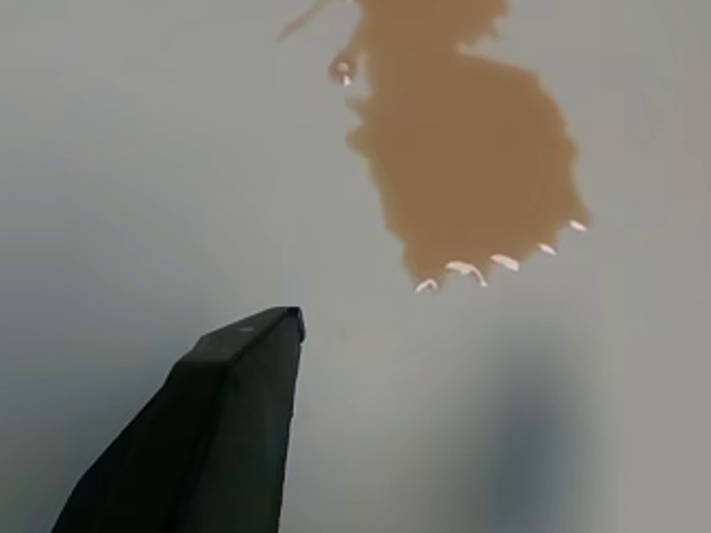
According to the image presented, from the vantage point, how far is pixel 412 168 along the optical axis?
0.604 feet

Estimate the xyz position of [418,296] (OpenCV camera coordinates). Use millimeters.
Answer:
(13, 6, 174)

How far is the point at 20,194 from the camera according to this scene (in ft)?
0.56

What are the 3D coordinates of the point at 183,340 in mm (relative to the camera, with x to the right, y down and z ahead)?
(-31, 14, 165)

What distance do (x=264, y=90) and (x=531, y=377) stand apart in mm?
81

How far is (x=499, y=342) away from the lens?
173 millimetres

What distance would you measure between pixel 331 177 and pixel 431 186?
2.1 centimetres

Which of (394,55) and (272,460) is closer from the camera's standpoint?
(272,460)

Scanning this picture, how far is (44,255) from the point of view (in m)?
0.17

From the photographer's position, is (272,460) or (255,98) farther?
(255,98)

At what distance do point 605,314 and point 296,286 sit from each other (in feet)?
0.21

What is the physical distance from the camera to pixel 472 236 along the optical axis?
0.593 feet

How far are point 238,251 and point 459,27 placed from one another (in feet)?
0.24

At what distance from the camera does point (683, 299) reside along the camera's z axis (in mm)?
182

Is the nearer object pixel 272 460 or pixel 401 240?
pixel 272 460

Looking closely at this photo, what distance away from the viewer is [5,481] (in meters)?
0.15

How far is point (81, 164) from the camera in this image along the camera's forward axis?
175mm

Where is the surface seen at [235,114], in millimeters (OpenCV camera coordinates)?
(-24, -31, 183)

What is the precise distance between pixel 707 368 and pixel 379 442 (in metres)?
0.07

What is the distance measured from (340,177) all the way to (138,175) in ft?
0.13

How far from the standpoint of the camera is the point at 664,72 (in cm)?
20.1
